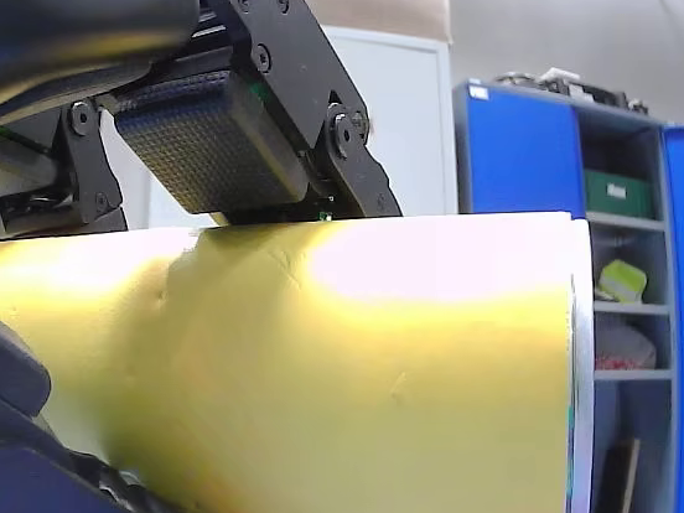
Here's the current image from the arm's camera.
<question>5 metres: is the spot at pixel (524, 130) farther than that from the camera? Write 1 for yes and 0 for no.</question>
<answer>0</answer>
